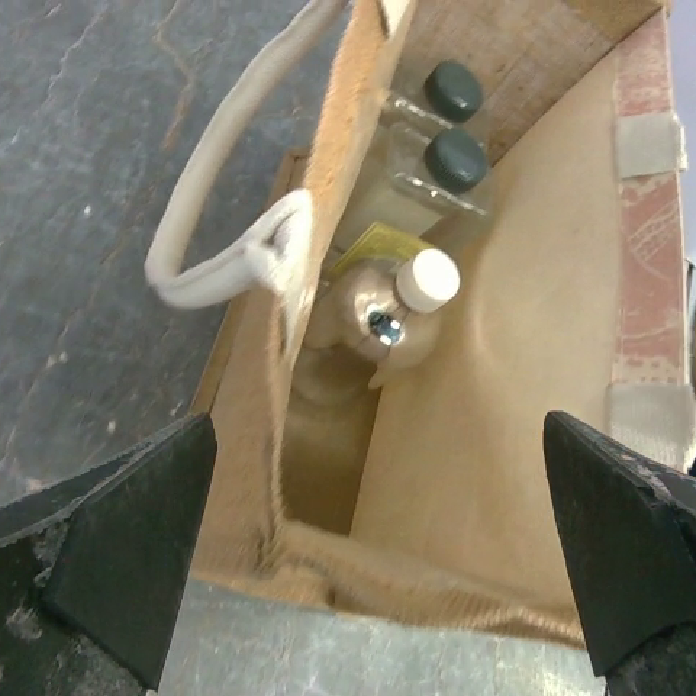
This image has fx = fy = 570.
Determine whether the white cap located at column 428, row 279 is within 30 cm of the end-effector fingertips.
yes
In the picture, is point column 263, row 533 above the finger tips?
no
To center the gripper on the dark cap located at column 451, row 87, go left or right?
right
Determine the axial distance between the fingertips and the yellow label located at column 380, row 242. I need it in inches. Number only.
8
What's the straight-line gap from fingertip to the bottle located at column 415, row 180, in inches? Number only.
8
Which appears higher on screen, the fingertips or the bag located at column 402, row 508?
the fingertips
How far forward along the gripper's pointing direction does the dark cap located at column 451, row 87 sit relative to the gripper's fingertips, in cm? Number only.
25
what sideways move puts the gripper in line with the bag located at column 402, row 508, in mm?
right: 14
